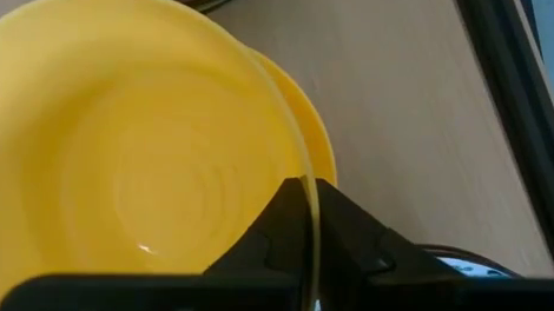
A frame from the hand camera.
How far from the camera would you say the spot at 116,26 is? 10.9 centimetres
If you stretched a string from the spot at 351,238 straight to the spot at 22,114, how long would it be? 11.3 centimetres
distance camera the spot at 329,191 9.5 centimetres
